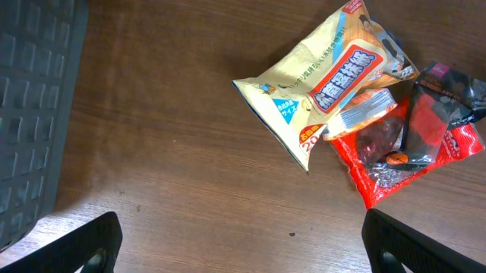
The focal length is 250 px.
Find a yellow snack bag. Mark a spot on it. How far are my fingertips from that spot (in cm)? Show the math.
Where the fingertips would meet: at (241, 224), depth: about 9.5 cm
Yellow snack bag: at (348, 59), depth: about 28.2 cm
Forward = object depth - fingertip depth = 28.2 - 9.5 = 18.7 cm
Right of the fingertips: about 12.1 cm
Down from the fingertips: about -12.3 cm
Distance = sqrt(forward^2 + right^2 + down^2) = sqrt(18.7^2 + 12.1^2 + (-12.3)^2) = 25.4 cm
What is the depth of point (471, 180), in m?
0.330
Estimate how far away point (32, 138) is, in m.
0.259
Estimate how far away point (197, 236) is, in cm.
34.2
